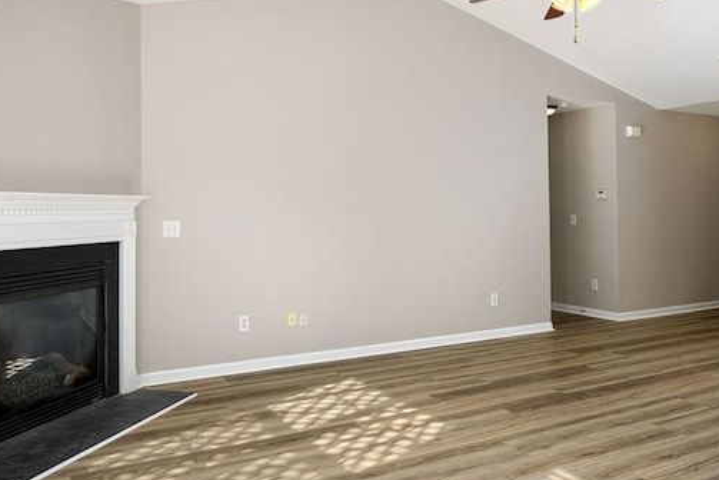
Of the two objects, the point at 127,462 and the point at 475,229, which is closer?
the point at 127,462

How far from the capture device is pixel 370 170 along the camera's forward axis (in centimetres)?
518

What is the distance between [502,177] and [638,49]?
176 centimetres

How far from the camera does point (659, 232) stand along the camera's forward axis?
22.5ft

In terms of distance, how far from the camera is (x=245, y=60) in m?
4.62

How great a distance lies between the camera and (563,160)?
7147 millimetres

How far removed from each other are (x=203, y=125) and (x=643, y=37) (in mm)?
4022

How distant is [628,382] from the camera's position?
168 inches

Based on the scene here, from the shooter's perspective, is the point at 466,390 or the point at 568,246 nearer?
the point at 466,390

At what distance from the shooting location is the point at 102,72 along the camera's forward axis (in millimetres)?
3990

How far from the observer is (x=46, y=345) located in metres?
3.63

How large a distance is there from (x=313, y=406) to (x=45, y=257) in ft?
6.06

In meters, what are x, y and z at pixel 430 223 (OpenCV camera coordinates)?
(0.66, -0.15, 5.50)

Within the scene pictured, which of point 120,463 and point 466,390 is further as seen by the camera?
point 466,390

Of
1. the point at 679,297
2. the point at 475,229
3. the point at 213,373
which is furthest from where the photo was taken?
the point at 679,297

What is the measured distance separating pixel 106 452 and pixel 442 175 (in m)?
3.60

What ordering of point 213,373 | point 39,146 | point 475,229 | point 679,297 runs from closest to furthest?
point 39,146
point 213,373
point 475,229
point 679,297

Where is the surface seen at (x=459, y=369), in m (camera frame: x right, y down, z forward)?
(0.79, 1.01, 4.72)

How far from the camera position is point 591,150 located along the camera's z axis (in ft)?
22.3

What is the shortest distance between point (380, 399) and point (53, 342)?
6.77ft

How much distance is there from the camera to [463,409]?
12.3ft

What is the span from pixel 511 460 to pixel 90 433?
2265mm

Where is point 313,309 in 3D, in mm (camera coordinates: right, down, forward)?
(-374, 567, 4948)
